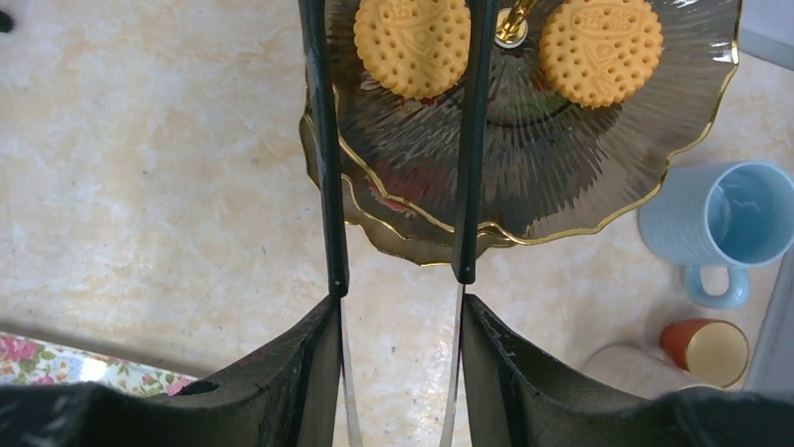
Q: To drag the light-blue cup at <720, 219> away from the centre of the photo, which way should it be pulled, left or right?
A: Right.
Q: Which edge of the small orange-brown cup at <703, 342>, left or right as the camera sees it, should a person grab to hold it at the end nearest the gripper?
A: Left.
Q: A person stands in front of the camera, facing it. Which of their hands, right or left, is farther from the small orange-brown cup at <703, 342>?
A: Right.
